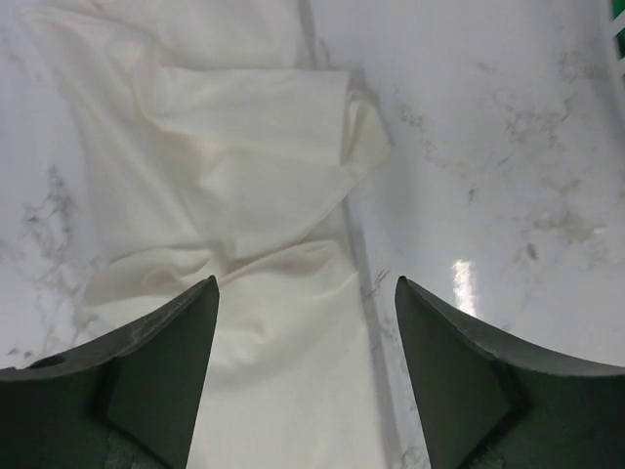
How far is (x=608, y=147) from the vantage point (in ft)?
0.796

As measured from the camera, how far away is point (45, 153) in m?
0.351

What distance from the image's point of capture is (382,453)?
29.7cm

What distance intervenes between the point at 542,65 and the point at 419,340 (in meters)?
0.227

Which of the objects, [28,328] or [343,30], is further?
[28,328]

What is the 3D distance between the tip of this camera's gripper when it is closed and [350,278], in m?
0.146

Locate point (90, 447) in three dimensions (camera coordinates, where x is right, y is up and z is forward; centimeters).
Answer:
(-3.9, -3.7, 6.6)

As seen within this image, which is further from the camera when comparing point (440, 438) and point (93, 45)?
point (93, 45)

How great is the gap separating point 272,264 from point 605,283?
22.9 cm

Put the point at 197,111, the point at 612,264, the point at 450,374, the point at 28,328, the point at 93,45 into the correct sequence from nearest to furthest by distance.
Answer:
the point at 450,374 → the point at 612,264 → the point at 197,111 → the point at 93,45 → the point at 28,328

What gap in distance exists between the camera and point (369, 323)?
0.953 ft

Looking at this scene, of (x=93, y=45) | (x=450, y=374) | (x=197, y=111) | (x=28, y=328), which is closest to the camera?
(x=450, y=374)

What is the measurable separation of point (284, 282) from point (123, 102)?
208mm

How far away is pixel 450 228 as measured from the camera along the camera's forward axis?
27.0 cm

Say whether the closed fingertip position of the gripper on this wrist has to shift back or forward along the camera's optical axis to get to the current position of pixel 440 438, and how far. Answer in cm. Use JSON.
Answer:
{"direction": "back", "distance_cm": 4.8}

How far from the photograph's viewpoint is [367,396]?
29.5cm

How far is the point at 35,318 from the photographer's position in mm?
370

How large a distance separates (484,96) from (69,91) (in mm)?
346

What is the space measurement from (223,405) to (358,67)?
0.967 ft

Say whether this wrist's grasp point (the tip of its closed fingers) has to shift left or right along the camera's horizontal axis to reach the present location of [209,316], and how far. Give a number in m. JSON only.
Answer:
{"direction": "left", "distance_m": 0.035}

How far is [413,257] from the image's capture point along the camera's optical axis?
0.278m

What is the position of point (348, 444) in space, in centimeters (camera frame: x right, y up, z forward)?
(3.0, -16.6, 30.3)

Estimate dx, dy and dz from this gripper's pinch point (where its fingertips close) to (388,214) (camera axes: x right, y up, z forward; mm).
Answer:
(59, 36, 131)

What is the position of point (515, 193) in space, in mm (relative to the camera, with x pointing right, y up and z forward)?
(139, 28, 258)

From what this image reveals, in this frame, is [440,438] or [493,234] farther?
[493,234]

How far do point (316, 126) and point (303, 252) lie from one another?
9.5cm

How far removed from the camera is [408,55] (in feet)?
0.878
